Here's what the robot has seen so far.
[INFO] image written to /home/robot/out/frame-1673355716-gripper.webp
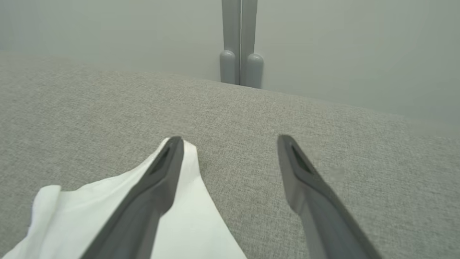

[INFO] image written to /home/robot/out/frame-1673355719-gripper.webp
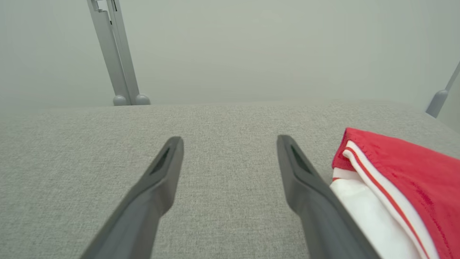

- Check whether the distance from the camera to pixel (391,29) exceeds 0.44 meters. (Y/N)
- Y
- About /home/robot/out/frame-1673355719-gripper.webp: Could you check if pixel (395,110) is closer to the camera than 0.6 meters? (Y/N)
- Y
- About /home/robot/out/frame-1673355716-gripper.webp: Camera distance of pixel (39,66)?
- About 0.322 meters
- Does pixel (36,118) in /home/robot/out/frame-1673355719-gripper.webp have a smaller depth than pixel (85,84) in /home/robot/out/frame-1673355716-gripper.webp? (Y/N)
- N
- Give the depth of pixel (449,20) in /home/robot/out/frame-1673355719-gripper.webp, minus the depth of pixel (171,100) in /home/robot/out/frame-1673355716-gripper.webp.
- 0.355 meters
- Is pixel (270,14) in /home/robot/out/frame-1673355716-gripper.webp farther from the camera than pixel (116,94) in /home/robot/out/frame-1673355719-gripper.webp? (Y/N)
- N
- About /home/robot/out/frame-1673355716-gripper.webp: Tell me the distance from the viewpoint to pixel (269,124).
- About 0.237 meters
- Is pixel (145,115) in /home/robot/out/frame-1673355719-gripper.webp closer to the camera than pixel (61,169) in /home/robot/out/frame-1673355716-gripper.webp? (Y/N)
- N
